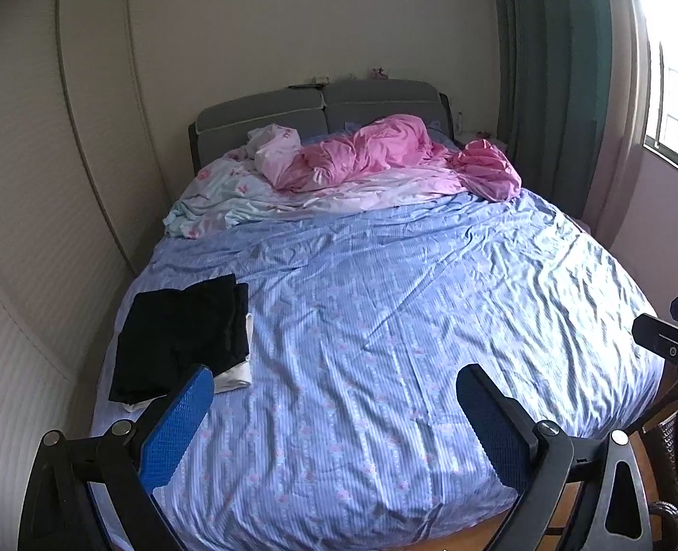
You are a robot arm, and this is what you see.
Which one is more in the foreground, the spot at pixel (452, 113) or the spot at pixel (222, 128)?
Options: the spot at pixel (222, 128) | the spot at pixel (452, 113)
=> the spot at pixel (222, 128)
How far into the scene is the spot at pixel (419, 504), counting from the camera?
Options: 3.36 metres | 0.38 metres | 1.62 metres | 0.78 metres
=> 0.38 metres
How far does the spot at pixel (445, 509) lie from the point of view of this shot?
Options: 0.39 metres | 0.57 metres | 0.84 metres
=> 0.39 metres
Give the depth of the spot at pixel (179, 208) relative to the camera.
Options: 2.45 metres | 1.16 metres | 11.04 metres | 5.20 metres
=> 1.16 metres
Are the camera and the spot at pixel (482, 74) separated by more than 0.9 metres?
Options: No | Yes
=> Yes
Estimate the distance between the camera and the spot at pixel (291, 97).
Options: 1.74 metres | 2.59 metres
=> 1.74 metres
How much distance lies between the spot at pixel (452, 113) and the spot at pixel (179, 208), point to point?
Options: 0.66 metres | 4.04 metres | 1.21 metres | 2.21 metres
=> 2.21 metres
